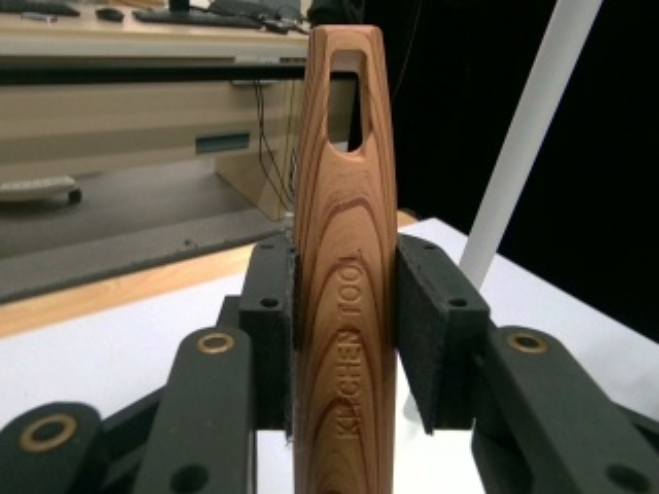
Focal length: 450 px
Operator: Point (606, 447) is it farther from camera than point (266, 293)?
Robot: nope
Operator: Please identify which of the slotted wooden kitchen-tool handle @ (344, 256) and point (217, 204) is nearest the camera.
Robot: the slotted wooden kitchen-tool handle @ (344, 256)
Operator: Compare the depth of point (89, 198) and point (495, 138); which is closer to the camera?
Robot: point (495, 138)
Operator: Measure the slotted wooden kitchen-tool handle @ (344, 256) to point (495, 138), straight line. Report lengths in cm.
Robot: about 136 centimetres
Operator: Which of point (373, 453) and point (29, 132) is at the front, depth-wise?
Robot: point (373, 453)
